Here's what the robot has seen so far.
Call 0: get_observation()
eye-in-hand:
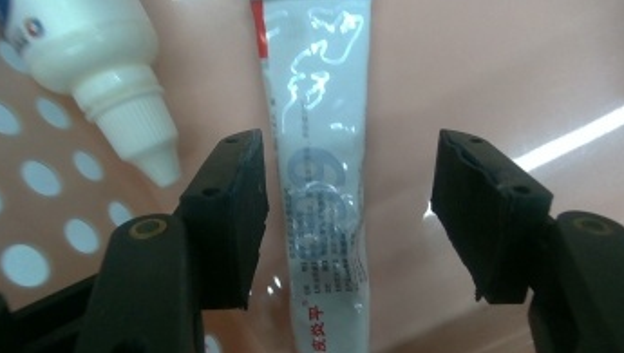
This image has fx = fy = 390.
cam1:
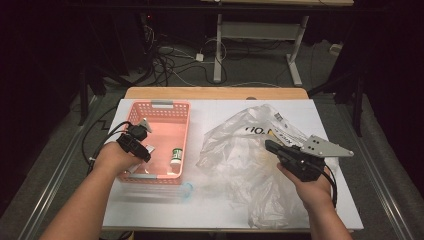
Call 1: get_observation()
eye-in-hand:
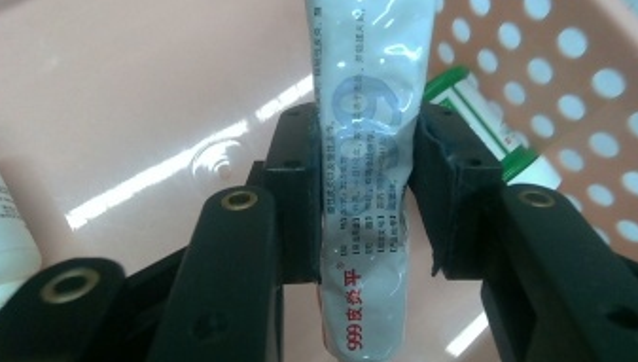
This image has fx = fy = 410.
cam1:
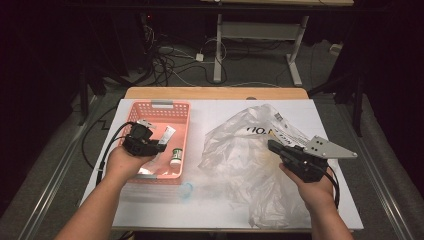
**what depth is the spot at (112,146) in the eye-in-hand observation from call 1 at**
0.17 m

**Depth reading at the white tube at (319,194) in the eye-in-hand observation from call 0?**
0.10 m

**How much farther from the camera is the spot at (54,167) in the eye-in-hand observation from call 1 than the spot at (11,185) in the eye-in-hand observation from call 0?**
0.08 m

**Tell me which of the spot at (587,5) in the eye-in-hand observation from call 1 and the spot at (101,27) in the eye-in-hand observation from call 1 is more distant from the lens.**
the spot at (101,27) in the eye-in-hand observation from call 1

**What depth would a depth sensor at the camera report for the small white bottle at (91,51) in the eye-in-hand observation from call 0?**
0.09 m

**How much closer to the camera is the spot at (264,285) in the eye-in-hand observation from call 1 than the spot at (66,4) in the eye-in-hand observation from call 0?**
0.03 m

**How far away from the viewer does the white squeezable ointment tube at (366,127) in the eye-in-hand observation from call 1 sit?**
0.09 m

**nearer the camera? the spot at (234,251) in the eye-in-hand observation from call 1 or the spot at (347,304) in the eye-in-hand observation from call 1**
the spot at (234,251) in the eye-in-hand observation from call 1

